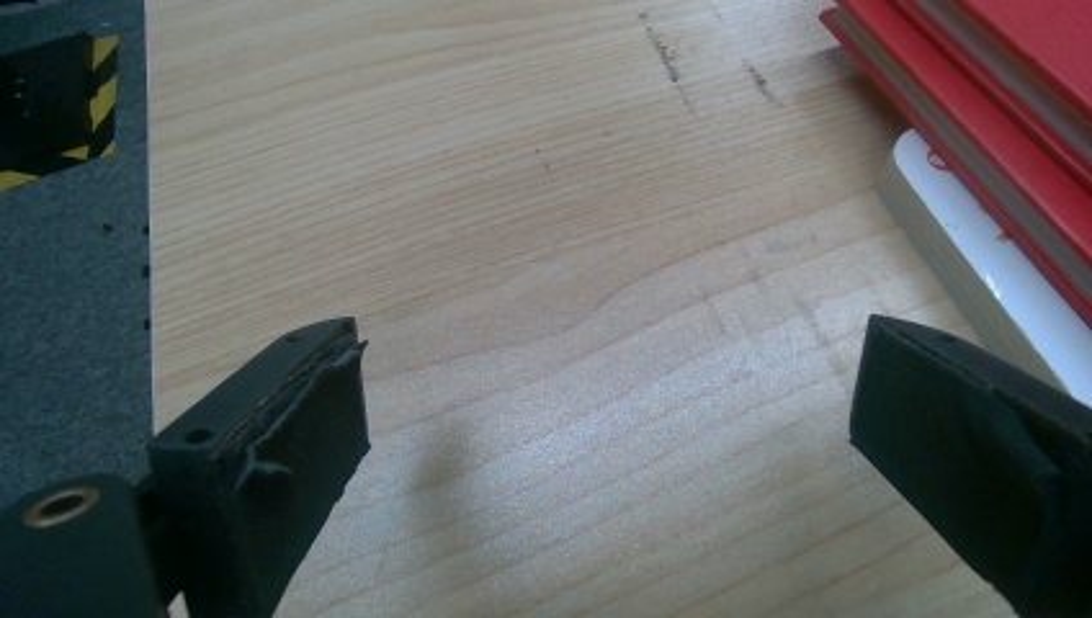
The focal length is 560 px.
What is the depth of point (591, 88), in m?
0.157
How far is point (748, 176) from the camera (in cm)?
14.0
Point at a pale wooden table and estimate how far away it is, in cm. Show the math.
Pixel: (516, 194)
Edges: (153, 309), (959, 309)
Span in pixels = 959 − 153 = 806 px
Physical span ≈ 19.0 cm
Distance from the camera = focal length × physical span ÷ span in pixels = 560 × 19.0 ÷ 806 = 13.2 cm
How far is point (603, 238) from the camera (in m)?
0.136
